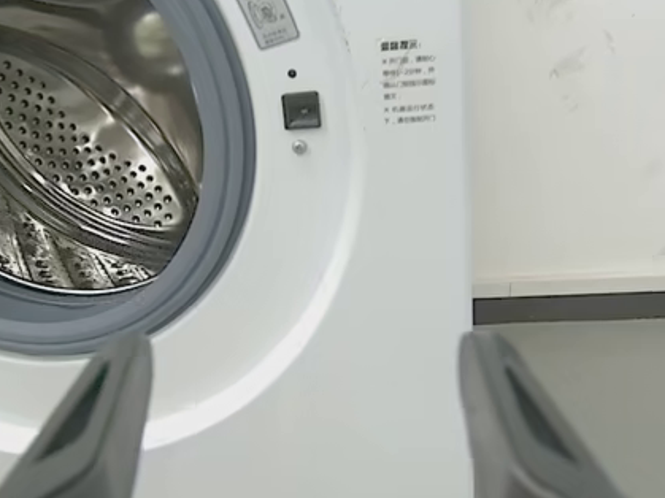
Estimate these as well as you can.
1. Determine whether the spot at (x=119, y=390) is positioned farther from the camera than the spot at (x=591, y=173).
Nope.
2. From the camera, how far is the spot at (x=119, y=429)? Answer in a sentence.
I'd say 9.4 cm.
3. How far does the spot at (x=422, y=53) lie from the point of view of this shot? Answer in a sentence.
The spot at (x=422, y=53) sits about 43.8 cm away.
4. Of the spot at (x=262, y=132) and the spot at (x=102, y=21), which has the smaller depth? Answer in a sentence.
The spot at (x=262, y=132) is in front.
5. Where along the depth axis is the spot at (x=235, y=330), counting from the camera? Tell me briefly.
Close to 54.4 cm.
